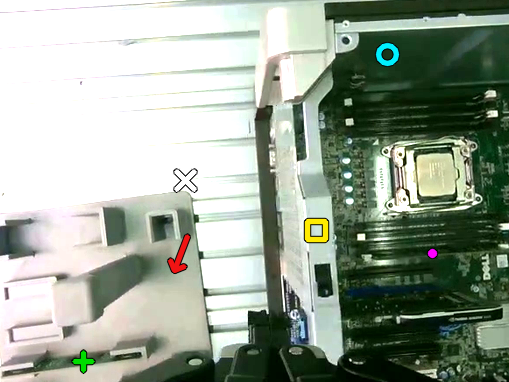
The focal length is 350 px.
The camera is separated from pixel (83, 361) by 13.5 inches.
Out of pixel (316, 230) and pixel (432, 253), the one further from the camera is pixel (432, 253).
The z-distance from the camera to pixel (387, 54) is 10.6 inches.
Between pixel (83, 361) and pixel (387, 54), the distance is 15.7 inches.
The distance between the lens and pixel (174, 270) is 14.2 inches.
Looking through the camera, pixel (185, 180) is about 14.6 inches away.
